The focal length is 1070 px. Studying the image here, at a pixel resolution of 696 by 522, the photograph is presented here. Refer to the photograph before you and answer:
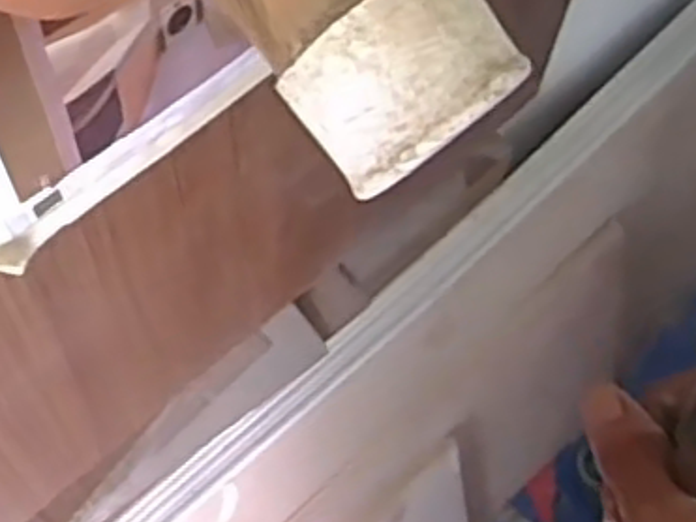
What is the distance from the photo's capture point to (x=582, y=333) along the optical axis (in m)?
1.474

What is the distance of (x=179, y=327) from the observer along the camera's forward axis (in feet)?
2.739

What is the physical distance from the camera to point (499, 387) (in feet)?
4.530

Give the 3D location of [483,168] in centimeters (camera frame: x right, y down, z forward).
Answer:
(14.0, -9.7, 117.1)

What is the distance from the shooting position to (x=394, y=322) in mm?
1167

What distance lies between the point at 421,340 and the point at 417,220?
0.159 meters

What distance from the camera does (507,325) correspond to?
4.409ft

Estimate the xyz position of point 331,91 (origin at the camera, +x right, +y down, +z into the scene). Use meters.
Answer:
(-0.003, -0.025, 0.163)

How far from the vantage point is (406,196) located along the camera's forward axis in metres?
1.114

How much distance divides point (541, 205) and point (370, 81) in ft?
3.876

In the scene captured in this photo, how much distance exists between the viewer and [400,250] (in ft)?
3.722

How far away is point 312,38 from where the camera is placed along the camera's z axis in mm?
161

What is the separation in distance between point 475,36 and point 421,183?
960 mm

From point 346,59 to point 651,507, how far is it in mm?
295

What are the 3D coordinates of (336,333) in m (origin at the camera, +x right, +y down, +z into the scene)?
(-0.015, 0.074, 1.077)

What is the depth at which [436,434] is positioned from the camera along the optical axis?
1356mm
